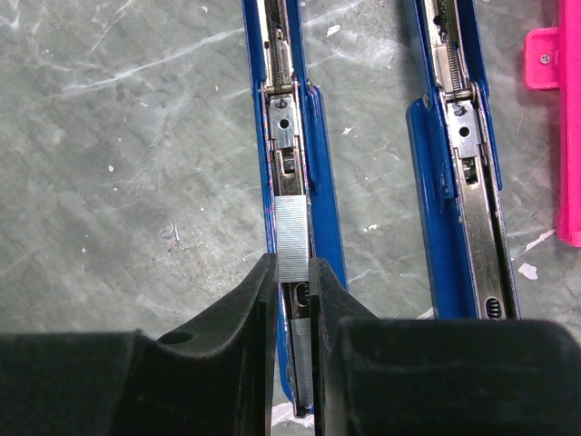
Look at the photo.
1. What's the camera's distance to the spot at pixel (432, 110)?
It's about 6.2 in away.
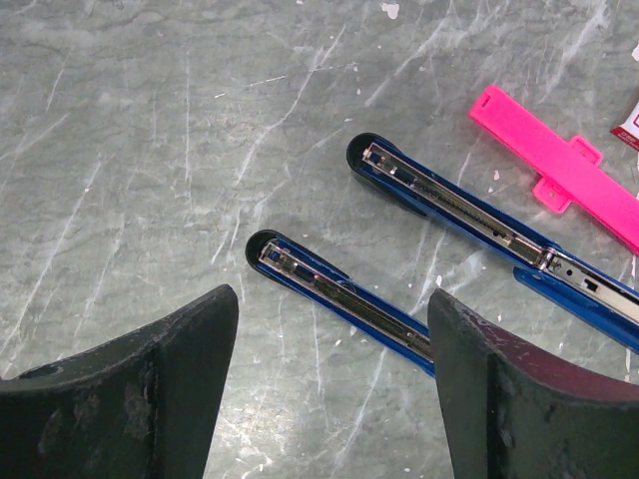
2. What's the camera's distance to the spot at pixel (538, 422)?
It's about 2.4 in away.
